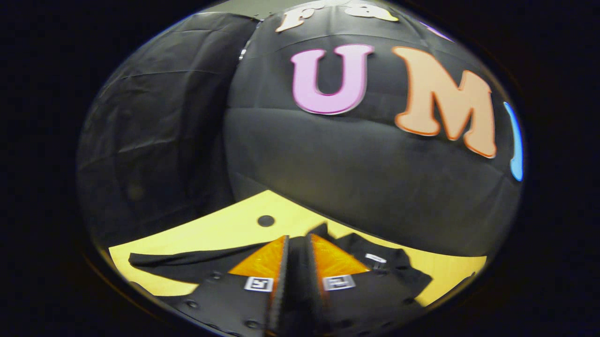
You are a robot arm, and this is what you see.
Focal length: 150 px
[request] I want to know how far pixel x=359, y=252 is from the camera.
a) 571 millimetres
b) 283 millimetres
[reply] b
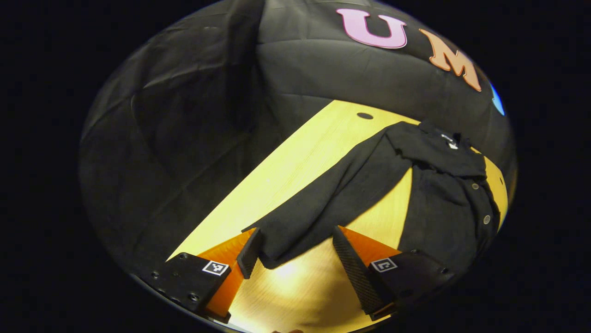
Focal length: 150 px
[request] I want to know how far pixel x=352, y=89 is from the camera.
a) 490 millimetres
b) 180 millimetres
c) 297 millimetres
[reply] a
